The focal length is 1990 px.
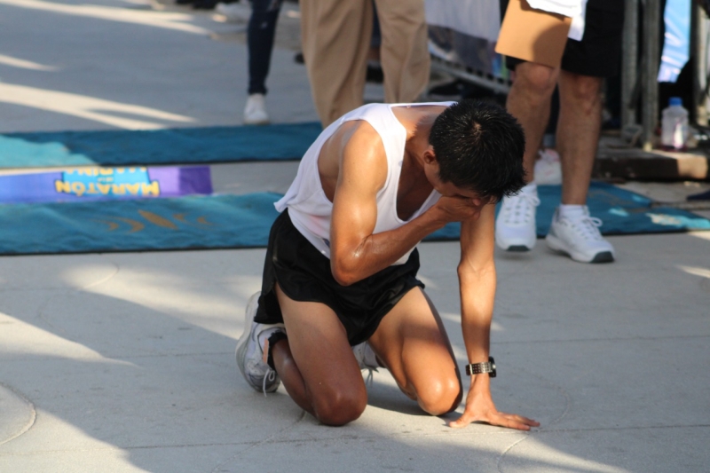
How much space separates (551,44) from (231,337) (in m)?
1.95

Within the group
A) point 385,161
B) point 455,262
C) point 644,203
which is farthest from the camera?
point 644,203

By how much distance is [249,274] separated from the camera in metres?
7.14

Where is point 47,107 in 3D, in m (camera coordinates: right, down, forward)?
(-2.02, -0.85, 13.06)

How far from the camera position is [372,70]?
15.1 meters

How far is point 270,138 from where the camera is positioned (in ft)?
37.3

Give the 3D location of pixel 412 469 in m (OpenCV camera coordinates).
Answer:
(0.12, 0.50, 4.29)

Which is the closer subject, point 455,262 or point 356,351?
point 356,351

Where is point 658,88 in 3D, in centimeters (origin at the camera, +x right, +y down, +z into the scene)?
(170, -83, 1110)

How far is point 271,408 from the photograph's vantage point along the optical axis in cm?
503

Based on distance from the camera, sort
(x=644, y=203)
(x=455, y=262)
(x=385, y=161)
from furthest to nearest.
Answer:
1. (x=644, y=203)
2. (x=455, y=262)
3. (x=385, y=161)

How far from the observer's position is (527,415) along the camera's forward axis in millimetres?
4895

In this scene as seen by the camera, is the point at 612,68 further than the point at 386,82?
No

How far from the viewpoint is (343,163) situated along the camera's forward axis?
4.59m

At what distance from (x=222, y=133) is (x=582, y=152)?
4.26 meters

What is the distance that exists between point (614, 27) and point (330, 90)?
2305 mm

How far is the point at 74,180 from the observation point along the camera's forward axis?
9.27 meters

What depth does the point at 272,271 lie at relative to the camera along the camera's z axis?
207 inches

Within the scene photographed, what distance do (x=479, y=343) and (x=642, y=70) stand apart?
5548 mm

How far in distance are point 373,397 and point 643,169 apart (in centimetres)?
495

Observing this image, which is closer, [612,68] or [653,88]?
[612,68]

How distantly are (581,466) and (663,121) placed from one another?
612 centimetres

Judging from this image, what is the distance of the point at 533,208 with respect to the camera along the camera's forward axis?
25.2ft
